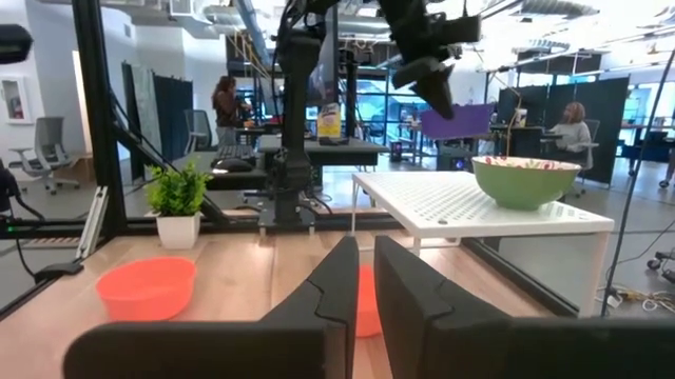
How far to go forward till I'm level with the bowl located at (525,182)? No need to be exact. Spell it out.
twenty-five centimetres

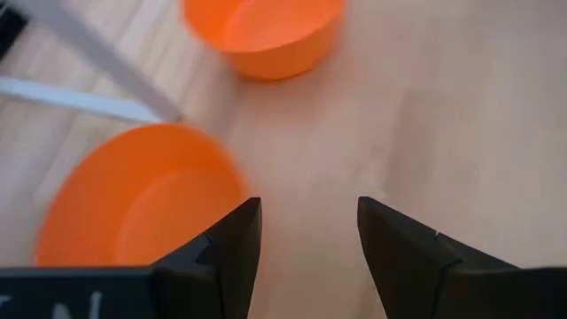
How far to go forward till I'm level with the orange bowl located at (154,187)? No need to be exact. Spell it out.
eight centimetres

